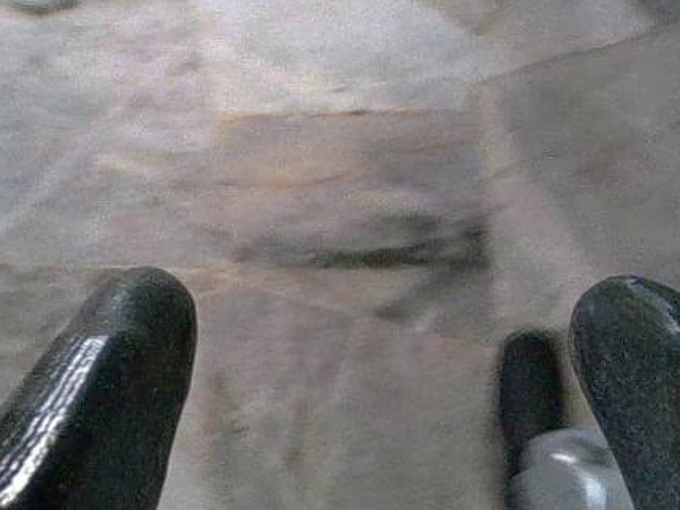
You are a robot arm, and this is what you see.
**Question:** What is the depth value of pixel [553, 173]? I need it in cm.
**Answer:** 64.3 cm.

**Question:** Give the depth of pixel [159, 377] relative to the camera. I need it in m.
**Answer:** 0.082 m.

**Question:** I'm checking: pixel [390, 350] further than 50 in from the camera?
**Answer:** No.

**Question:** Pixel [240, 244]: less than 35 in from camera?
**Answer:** Yes.

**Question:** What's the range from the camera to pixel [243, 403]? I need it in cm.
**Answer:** 67.7 cm.

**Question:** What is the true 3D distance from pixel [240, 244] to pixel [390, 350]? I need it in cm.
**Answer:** 19.4 cm.

